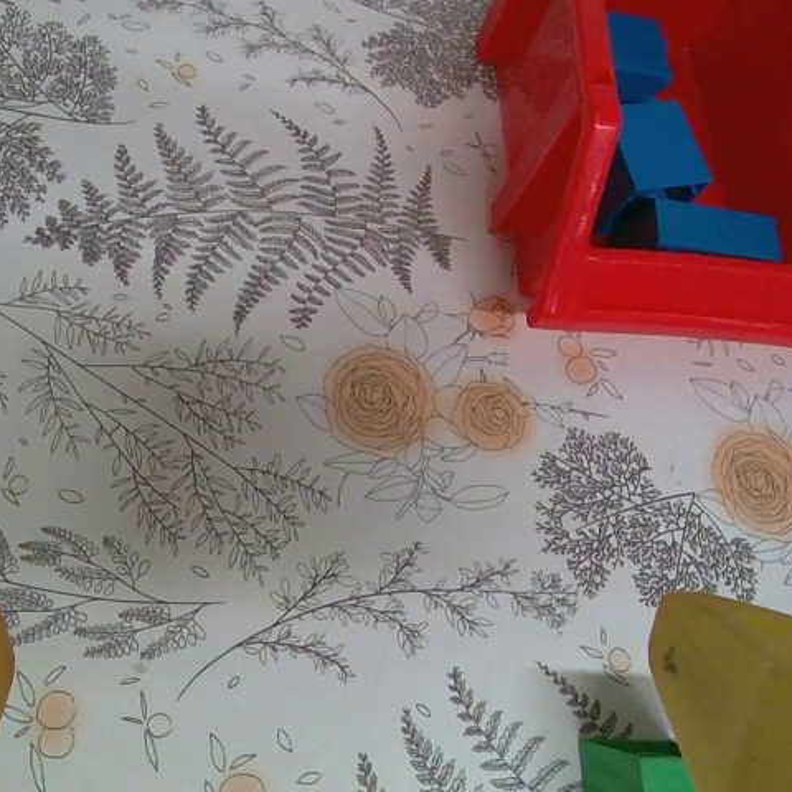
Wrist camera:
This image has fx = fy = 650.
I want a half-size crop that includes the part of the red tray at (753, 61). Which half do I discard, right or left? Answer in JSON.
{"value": "left"}

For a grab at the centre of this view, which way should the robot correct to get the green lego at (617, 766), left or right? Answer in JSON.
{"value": "right"}

